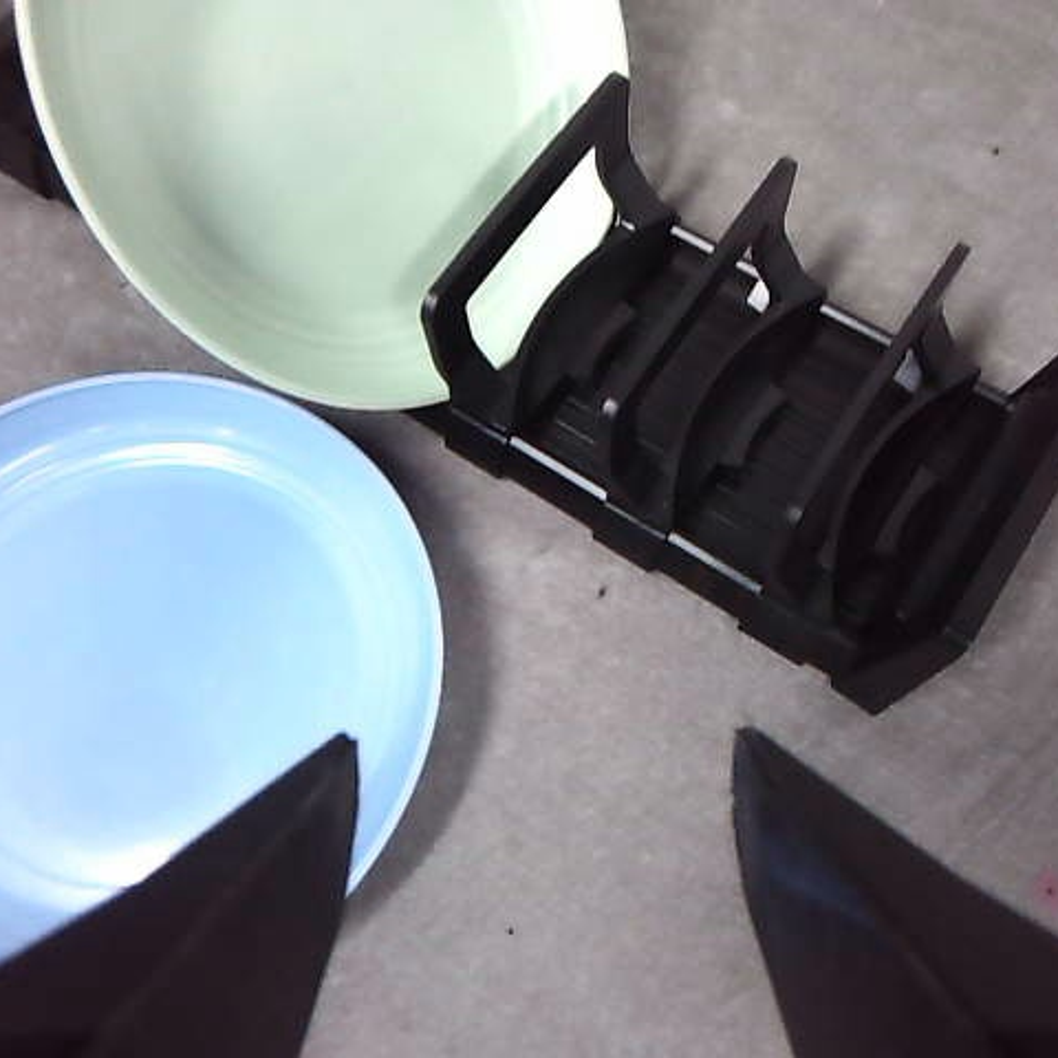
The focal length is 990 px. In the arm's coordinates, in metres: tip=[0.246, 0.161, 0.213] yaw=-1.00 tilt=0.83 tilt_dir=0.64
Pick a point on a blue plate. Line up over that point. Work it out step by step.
Blue plate: pixel (106, 662)
Where the gripper would land: (586, 907)
Gap right in the picture ≈ -0.151 m
Gap up in the picture ≈ 0.071 m
Picture right, in the arm's axes = (cos(yaw), sin(yaw)) = (cos(-1.00), sin(-1.00)) = (0.540, -0.841)
Picture up, in the arm's axes = (-sin(yaw), cos(yaw)) = (0.841, 0.540)
Move = gap right × picture right + gap up × picture up = -0.151 × (0.540, -0.841) + 0.071 × (0.841, 0.540) = (-0.022, 0.165) m
New position = tip + move = (0.246, 0.161) + (-0.022, 0.165) = (0.224, 0.326) m
Length of the move = √((-0.022)² + 0.165²) = 0.166 m
Lined up to begin with (within 0.02 m)? 0.166 ≥ 0.02, so no
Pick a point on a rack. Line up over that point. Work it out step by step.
Rack: pixel (787, 461)
Where the gripper would land: (586, 907)
Gap right in the picture ≈ 0.071 m
Gap up in the picture ≈ 0.140 m
Picture right, in the arm's axes = (cos(yaw), sin(yaw)) = (cos(-1.00), sin(-1.00)) = (0.540, -0.841)
Picture up, in the arm's axes = (-sin(yaw), cos(yaw)) = (0.841, 0.540)
Move = gap right × picture right + gap up × picture up = 0.071 × (0.540, -0.841) + 0.140 × (0.841, 0.540) = (0.156, 0.016) m
New position = tip + move = (0.246, 0.161) + (0.156, 0.016) = (0.402, 0.177) m
Length of the move = √(0.156² + 0.016²) = 0.157 m
Lined up to begin with (within 0.02 m)? 0.157 ≥ 0.02, so no
